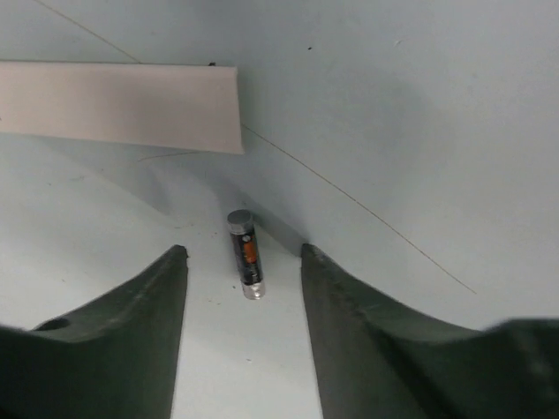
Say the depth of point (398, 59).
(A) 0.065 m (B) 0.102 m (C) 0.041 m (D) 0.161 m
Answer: B
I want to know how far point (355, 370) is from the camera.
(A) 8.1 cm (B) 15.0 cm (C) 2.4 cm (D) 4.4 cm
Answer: A
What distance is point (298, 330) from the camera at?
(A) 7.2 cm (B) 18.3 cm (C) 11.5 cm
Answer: B
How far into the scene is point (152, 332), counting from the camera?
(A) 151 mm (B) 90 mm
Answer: B
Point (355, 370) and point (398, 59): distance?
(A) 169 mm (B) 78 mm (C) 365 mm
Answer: B
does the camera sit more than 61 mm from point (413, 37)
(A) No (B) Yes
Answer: B
